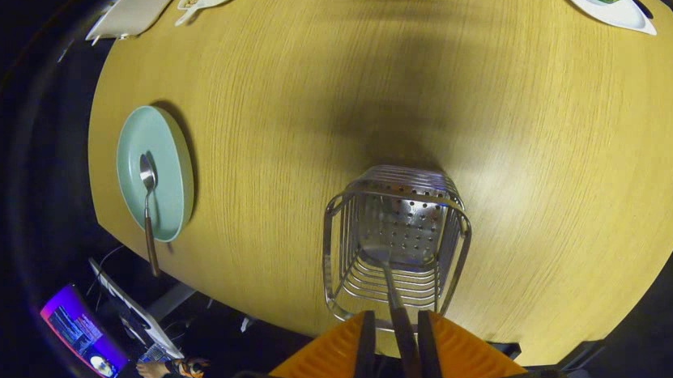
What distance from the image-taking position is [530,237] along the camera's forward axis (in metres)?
0.188

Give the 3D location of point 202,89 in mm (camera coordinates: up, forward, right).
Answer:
(139, 273, -171)

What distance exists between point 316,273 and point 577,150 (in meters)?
0.302

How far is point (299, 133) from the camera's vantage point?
0.793ft

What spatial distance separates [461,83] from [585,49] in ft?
0.471

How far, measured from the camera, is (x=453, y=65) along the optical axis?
181mm

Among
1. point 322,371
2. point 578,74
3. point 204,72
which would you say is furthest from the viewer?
point 204,72

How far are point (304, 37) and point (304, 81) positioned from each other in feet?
0.182

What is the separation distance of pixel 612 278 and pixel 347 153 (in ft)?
1.099

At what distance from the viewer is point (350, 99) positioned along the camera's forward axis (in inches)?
8.57

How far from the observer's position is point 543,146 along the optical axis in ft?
0.546

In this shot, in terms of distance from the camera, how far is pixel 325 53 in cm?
21.6

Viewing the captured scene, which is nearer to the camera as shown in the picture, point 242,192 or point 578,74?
point 578,74

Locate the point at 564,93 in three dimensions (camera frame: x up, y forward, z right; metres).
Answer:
(0.103, 0.148, 0.182)

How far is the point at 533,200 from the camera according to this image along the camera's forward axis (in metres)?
0.180

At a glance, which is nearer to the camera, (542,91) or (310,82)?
(542,91)

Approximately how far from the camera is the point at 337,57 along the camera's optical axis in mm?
213

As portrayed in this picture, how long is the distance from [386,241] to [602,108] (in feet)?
0.836

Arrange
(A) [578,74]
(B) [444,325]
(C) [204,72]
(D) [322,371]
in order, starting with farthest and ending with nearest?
1. (C) [204,72]
2. (A) [578,74]
3. (B) [444,325]
4. (D) [322,371]

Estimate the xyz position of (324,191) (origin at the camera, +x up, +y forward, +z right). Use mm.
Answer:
(-2, 249, -12)

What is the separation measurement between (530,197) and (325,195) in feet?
0.608

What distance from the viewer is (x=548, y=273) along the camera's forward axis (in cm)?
18.7

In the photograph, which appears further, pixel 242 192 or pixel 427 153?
pixel 242 192
